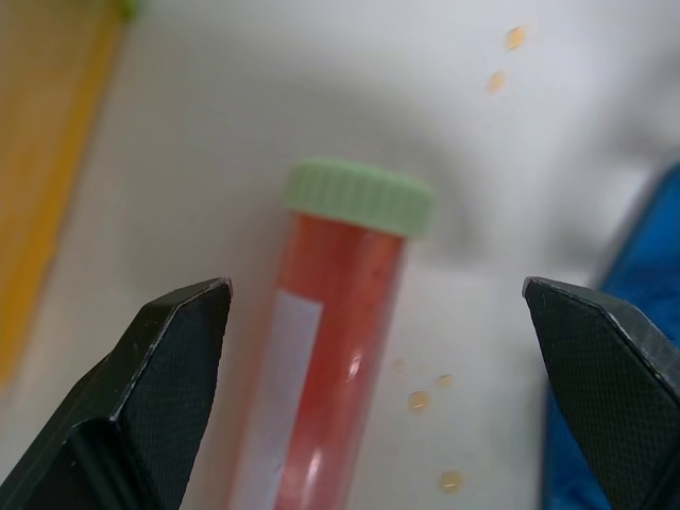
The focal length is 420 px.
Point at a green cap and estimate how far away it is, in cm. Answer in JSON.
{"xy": [338, 190], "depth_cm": 9.5}
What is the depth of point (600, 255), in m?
0.128
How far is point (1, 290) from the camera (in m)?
0.110
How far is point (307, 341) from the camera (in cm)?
9.8
